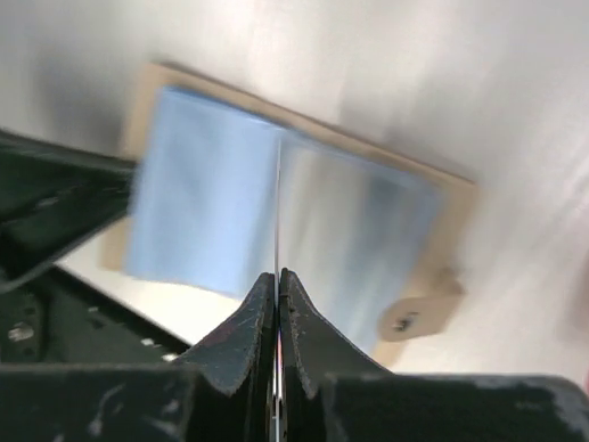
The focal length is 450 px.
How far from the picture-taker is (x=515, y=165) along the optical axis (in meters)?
0.170

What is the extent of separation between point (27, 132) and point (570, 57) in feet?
0.900

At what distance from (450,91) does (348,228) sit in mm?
70

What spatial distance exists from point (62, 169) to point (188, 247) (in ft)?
0.221

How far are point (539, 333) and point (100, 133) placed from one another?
23.5 cm

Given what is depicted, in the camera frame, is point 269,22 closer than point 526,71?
No

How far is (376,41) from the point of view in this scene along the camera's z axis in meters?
0.173

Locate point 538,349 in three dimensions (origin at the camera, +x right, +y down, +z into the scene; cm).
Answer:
(10.5, 5.5, 19.1)

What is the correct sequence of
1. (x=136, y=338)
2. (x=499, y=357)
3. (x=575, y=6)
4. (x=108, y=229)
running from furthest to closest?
1. (x=136, y=338)
2. (x=108, y=229)
3. (x=499, y=357)
4. (x=575, y=6)

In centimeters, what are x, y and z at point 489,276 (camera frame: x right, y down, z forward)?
(8.2, 2.3, 18.8)

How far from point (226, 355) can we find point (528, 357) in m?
0.165

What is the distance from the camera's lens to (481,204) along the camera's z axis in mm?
179

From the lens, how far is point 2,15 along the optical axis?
237mm

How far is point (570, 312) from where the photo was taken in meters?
0.181

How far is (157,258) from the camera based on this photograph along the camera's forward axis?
0.736 feet

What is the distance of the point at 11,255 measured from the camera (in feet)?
0.622

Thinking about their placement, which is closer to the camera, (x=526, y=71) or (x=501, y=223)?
(x=526, y=71)

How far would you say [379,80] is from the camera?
0.581 feet

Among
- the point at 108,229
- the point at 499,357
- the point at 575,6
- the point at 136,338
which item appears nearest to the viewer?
the point at 575,6

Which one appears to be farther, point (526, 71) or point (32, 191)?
point (32, 191)

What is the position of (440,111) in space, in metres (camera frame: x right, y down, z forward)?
(0.056, -0.043, 0.173)

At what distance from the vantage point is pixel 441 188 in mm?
181

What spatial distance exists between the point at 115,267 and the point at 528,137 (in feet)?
0.655
